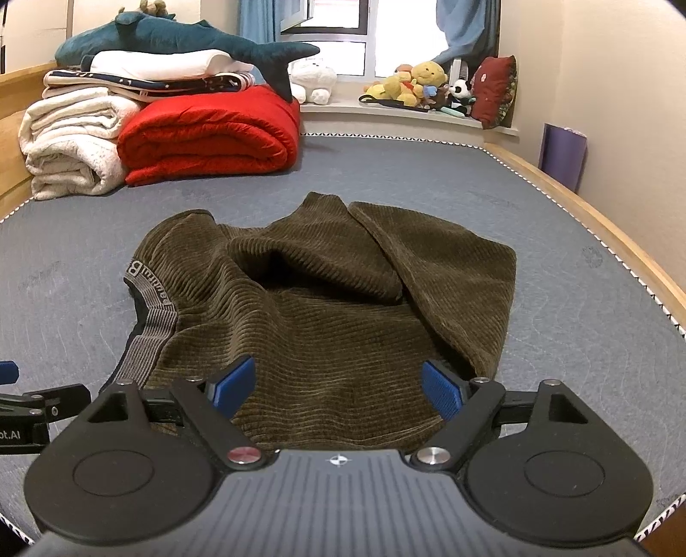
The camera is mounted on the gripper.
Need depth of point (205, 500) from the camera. 42 millimetres.
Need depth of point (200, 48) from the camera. 798 millimetres.
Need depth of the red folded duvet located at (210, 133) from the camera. 783 millimetres.
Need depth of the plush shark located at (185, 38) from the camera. 777 millimetres.
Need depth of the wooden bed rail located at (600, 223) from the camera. 654 millimetres.
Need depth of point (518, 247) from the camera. 598 millimetres.
